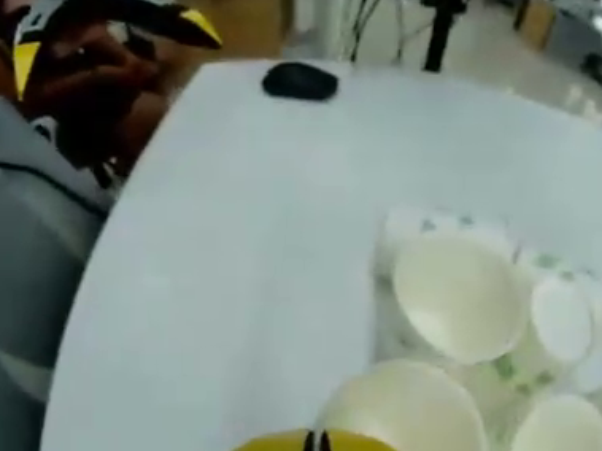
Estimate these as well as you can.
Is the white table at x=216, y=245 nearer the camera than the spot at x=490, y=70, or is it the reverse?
white table at x=216, y=245

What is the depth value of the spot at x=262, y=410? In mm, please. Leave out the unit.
183

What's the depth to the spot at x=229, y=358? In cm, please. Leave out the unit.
20

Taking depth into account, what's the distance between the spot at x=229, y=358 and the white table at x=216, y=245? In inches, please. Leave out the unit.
4

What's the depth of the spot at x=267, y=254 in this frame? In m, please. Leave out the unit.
0.26

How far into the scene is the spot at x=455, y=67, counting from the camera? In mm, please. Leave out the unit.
2449

